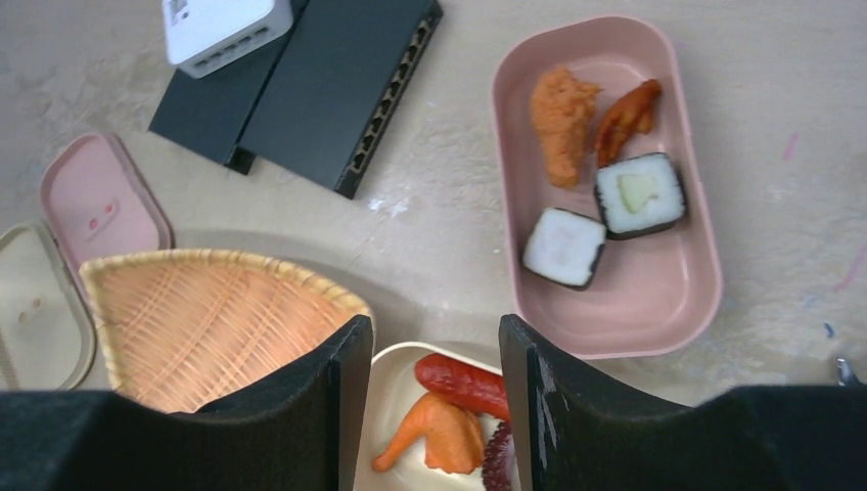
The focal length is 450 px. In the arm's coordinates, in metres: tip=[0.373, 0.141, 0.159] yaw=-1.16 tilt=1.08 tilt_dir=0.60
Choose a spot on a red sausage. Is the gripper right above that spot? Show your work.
Red sausage: at (464, 384)
Where the gripper would land: (513, 343)
Offset right in the picture ≈ -0.022 m
Offset up in the picture ≈ -0.023 m
Picture right, in the arm's axes = (cos(yaw), sin(yaw)) = (cos(-1.16), sin(-1.16)) = (0.399, -0.917)
Picture up, in the arm's axes = (-sin(yaw), cos(yaw)) = (0.917, 0.399)
Move = offset right × picture right + offset up × picture up = -0.022 × (0.399, -0.917) + (-0.023) × (0.917, 0.399) = (-0.030, 0.011) m
New position = tip + move = (0.373, 0.141) + (-0.030, 0.011) = (0.343, 0.152) m
Length of the move = √((-0.030)² + 0.011²) = 0.032 m
Lined up (within 0.02 m)? 0.032 ≥ 0.02, so no
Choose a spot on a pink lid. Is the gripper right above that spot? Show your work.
Pink lid: at (103, 215)
Where the gripper would land: (513, 343)
Offset right in the picture ≈ -0.373 m
Offset up in the picture ≈ 0.119 m
Picture right, in the arm's axes = (cos(yaw), sin(yaw)) = (cos(-1.16), sin(-1.16)) = (0.399, -0.917)
Picture up, in the arm's axes = (-sin(yaw), cos(yaw)) = (0.917, 0.399)
Move = offset right × picture right + offset up × picture up = -0.373 × (0.399, -0.917) + 0.119 × (0.917, 0.399) = (-0.040, 0.390) m
New position = tip + move = (0.373, 0.141) + (-0.040, 0.390) = (0.333, 0.531) m
Length of the move = √((-0.040)² + 0.390²) = 0.392 m
Lined up (within 0.02 m)? 0.392 ≥ 0.02, so no
